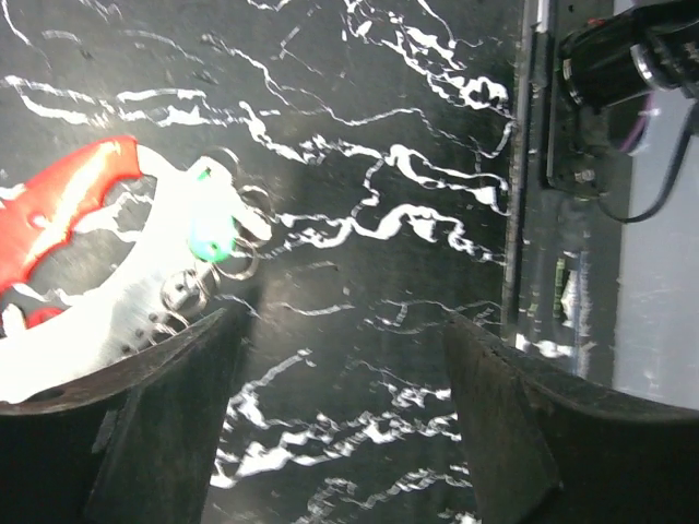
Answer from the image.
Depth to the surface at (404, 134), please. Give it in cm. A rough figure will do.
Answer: The distance from the camera to the surface at (404, 134) is 29 centimeters.
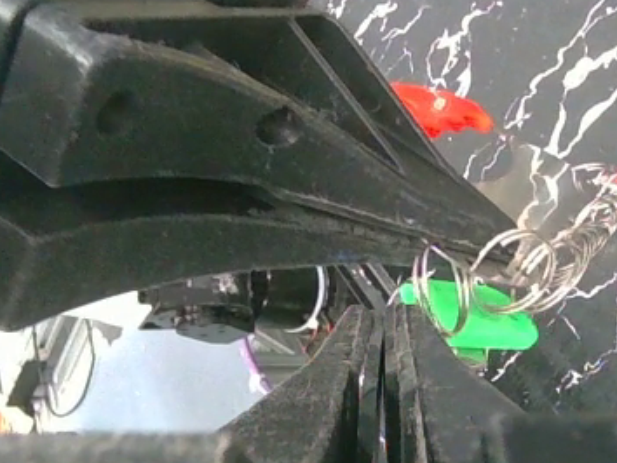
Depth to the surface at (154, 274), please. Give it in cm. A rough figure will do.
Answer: The distance from the camera to the surface at (154, 274) is 13 centimeters.
